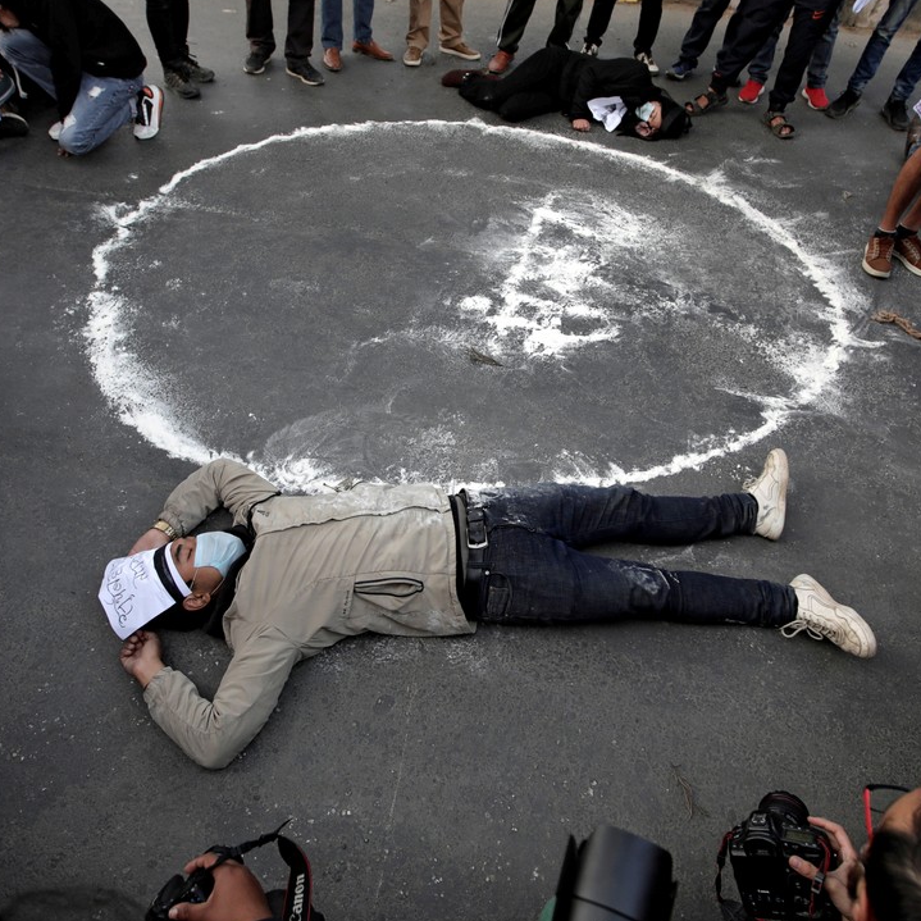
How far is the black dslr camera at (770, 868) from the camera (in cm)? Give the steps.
Endpoints: (777, 790), (776, 920)
True span: about 29.8 cm
Span in the image = sqrt((777 - 776)^2 + (920 - 790)^2) = 130 px
Focal length: about 800 px
Distance = focal length * true span / span in the image = 800 * 29.8 / 130 = 183.4 cm
